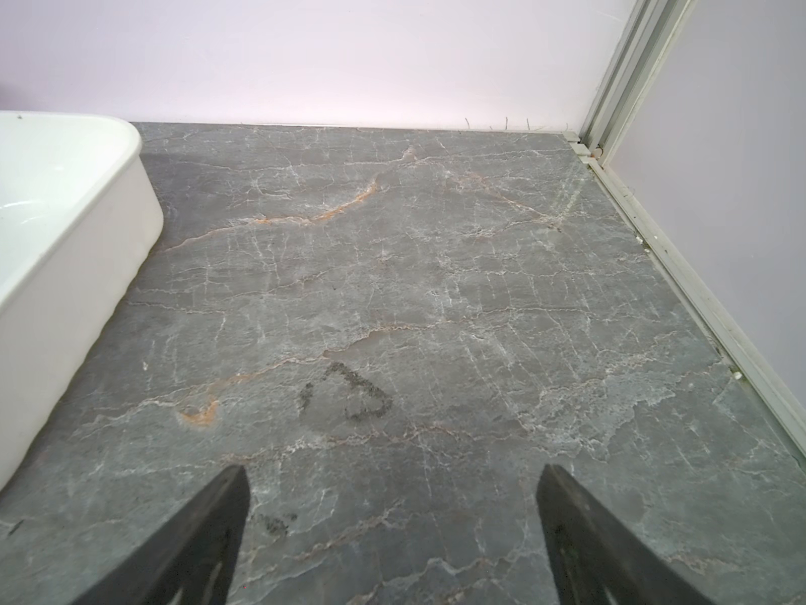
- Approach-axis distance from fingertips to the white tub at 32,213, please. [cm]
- About 20.0 cm.
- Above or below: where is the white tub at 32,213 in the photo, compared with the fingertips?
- Above.
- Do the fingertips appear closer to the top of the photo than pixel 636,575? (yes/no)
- Yes.
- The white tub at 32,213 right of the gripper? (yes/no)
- No.
